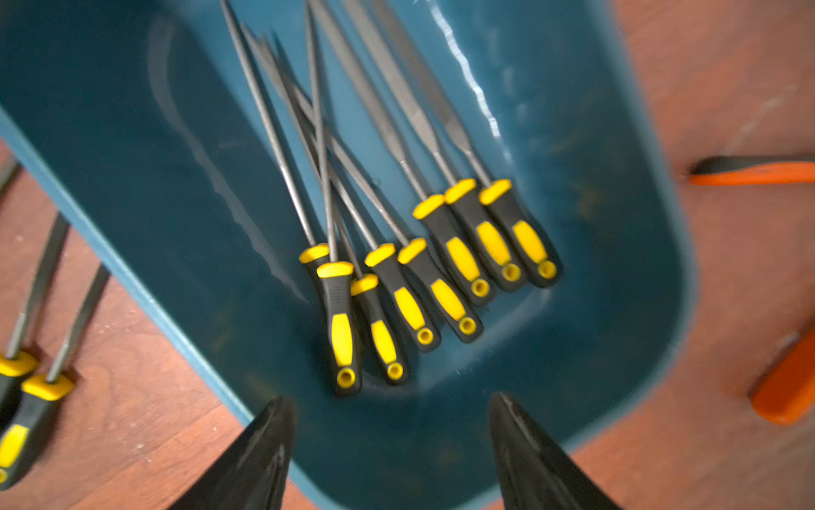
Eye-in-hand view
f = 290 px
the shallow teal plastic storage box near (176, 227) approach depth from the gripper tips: 3.4 cm
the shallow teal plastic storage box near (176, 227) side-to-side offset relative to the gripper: 8.2 cm to the left
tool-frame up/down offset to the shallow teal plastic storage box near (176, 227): 4.8 cm up
